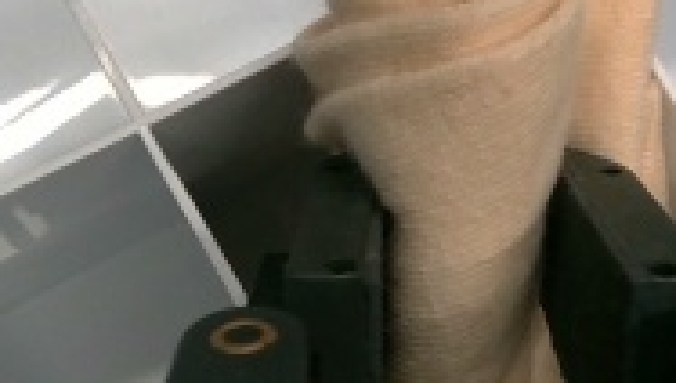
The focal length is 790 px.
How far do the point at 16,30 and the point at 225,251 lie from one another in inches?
2.25

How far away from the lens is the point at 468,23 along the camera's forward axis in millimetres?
66

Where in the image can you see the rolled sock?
[493,99]

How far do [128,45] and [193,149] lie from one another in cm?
5.0

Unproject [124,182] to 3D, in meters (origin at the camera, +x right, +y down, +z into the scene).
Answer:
(-0.028, -0.001, 0.105)

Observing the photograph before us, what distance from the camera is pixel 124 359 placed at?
0.139 m

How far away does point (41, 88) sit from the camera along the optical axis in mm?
146

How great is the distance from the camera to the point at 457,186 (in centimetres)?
7.2

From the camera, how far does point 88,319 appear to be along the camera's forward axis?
0.139 meters

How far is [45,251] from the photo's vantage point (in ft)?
0.381

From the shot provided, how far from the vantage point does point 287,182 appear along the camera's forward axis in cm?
14.6

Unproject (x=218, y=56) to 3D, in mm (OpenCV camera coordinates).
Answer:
(-22, -26, 150)

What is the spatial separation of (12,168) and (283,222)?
0.049 m

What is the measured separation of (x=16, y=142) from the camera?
5.66 inches
